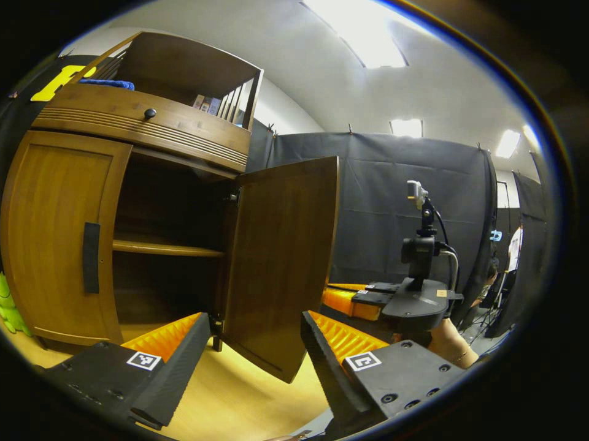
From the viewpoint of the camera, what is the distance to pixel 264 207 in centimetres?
40.1

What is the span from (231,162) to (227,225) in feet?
0.618

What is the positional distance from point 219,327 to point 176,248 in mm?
287

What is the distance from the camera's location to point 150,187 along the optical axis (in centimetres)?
54.4

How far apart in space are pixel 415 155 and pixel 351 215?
58.5cm

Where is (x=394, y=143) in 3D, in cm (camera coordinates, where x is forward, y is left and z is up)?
(100.7, -64.0, 52.3)

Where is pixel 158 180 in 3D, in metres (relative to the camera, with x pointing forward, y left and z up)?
(0.564, 0.477, 0.166)

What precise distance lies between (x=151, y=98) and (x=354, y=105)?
2.278 meters

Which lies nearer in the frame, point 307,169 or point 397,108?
point 307,169

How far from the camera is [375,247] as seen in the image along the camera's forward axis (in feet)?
3.137

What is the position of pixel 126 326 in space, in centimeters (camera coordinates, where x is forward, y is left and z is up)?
(32.4, 45.7, -35.9)

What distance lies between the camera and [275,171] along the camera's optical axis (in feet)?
1.289

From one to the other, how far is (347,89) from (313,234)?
2248 mm

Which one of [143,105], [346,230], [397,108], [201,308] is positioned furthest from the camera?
[397,108]

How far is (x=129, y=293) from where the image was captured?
1.630 feet

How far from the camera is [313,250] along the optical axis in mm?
307

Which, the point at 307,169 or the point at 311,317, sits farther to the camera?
the point at 307,169

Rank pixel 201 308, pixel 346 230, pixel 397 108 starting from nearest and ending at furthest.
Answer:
pixel 201 308 < pixel 346 230 < pixel 397 108

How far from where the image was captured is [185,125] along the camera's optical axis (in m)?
0.355

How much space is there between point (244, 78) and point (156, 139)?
577 millimetres

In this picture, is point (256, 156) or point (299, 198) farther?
point (256, 156)

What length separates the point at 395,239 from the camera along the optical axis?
0.927m

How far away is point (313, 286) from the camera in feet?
0.966
